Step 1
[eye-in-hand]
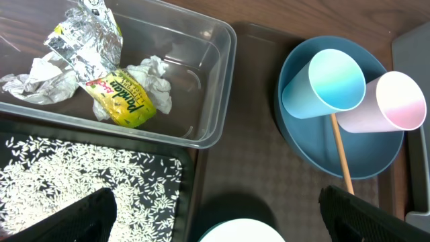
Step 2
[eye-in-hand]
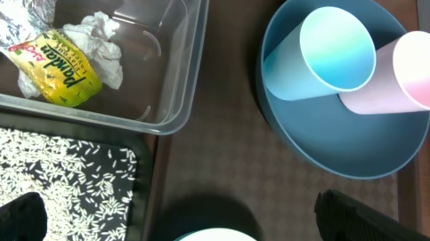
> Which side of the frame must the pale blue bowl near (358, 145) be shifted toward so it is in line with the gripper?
left
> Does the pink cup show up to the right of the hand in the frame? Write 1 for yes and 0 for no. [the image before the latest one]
1
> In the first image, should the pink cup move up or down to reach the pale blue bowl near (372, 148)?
down
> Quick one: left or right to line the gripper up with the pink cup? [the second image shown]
right
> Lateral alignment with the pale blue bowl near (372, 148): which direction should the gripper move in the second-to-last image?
right
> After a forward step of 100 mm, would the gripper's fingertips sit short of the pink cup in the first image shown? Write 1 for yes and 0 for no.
1
